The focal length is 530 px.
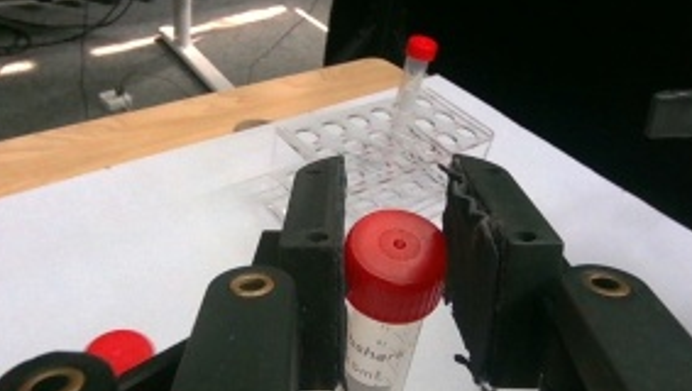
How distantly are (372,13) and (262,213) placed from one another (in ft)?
4.21

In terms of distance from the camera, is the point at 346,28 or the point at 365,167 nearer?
the point at 365,167

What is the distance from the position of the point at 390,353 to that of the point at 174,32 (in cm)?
188.7

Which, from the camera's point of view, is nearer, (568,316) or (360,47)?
(568,316)

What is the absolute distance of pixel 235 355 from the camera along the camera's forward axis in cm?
5.9

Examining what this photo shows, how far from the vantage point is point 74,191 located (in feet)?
1.27

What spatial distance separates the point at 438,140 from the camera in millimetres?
403

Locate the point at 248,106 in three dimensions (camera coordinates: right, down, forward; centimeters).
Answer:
(-10.3, -9.4, 55.8)

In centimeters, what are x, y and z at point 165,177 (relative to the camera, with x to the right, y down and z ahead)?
(-14.3, -1.5, 41.9)

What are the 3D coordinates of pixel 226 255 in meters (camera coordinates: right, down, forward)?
(-0.083, 0.041, 0.369)

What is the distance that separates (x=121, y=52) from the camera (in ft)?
5.84

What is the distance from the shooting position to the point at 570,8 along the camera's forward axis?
107.3 cm

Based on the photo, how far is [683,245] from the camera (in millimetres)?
469

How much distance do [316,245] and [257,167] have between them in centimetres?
38.1

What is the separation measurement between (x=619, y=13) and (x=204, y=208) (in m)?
0.93

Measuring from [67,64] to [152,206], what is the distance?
1.53 meters

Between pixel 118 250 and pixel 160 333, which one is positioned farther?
pixel 118 250

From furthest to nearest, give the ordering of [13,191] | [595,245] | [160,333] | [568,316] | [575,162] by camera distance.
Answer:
[575,162] > [595,245] > [13,191] > [160,333] > [568,316]

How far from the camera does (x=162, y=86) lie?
1.67 m

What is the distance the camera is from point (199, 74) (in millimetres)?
1719

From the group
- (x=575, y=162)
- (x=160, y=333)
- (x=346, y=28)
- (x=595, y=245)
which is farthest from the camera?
(x=346, y=28)

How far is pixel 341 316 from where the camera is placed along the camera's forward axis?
8.1cm

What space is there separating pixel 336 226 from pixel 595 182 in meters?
0.51
